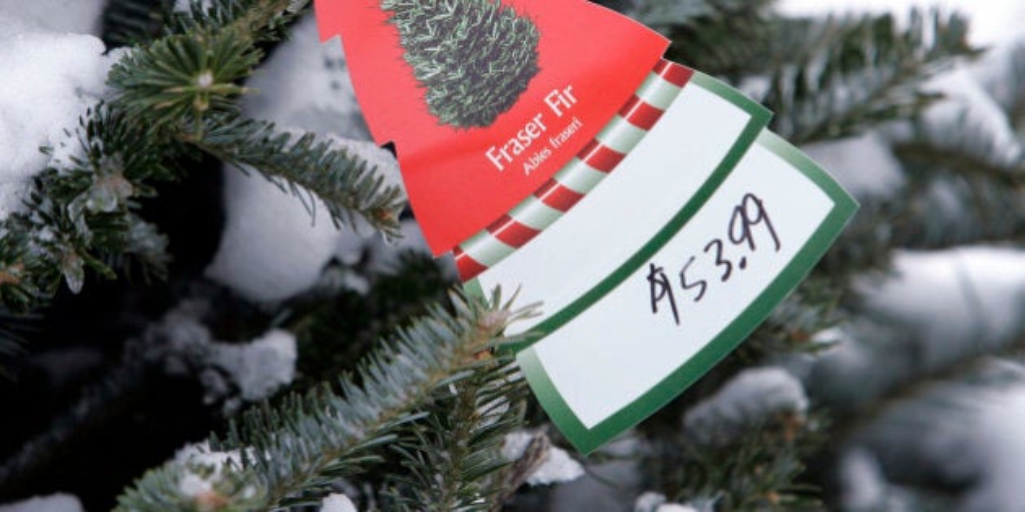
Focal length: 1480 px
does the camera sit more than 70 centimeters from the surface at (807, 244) nope
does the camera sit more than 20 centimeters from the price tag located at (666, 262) yep
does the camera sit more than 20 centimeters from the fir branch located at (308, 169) yep
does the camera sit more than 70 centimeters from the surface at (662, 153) nope
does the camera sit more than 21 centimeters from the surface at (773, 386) yep
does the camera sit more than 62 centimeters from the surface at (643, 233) nope
